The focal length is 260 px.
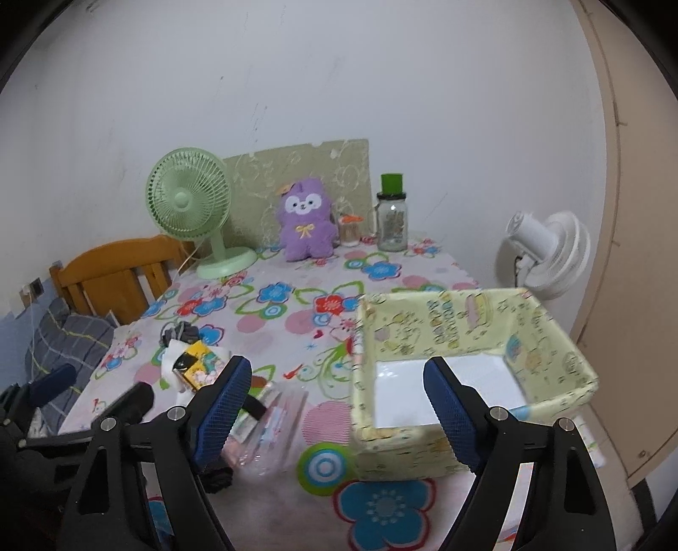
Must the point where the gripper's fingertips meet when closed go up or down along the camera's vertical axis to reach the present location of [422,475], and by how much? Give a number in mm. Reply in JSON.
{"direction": "down", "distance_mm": 111}

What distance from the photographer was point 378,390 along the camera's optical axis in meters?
0.261

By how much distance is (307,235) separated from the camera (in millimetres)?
604

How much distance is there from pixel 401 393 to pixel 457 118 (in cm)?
74.2

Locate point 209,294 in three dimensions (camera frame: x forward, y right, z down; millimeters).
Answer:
(520, -277, 9)

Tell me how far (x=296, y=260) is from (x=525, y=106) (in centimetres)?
90.1

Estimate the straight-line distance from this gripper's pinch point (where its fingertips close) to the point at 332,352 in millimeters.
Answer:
213

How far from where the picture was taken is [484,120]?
1.873 ft

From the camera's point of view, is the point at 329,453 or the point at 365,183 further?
the point at 365,183

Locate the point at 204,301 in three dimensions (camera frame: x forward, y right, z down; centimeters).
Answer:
(49.8, -27.9, 2.2)

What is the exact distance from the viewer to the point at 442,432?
0.409ft

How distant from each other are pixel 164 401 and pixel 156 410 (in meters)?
0.019

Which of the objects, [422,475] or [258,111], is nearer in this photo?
[422,475]

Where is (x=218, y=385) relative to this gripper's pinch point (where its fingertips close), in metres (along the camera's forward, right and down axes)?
(-0.041, -0.046, 0.000)

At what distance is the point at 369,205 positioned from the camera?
2.329 ft

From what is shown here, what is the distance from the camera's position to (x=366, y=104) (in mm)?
570

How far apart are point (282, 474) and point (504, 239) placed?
2.985 feet

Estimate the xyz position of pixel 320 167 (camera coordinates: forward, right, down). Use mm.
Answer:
(655, -45, -336)

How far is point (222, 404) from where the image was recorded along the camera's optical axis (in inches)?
3.21

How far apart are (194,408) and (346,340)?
29.1 centimetres

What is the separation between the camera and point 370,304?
0.845 feet

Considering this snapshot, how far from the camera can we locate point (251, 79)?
0.514 m

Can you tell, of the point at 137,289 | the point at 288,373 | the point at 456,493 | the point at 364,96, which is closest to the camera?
the point at 456,493

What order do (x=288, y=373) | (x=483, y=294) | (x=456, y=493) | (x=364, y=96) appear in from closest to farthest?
(x=456, y=493)
(x=483, y=294)
(x=288, y=373)
(x=364, y=96)

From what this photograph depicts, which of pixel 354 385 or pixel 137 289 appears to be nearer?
pixel 354 385

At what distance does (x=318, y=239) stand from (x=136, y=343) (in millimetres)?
462

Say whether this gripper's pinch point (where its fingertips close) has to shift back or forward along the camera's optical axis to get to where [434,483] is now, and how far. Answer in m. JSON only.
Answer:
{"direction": "forward", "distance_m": 0.038}
